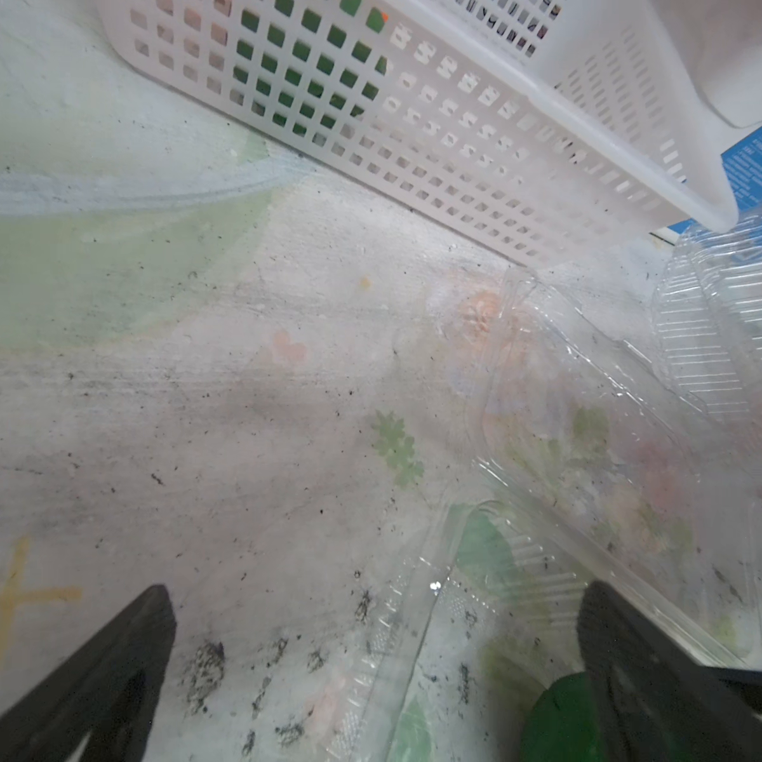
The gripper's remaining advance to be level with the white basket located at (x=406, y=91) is 6 in.
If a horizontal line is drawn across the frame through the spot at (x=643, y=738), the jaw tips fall above it.
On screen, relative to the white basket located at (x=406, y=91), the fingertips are lower.
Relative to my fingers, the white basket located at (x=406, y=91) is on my right.
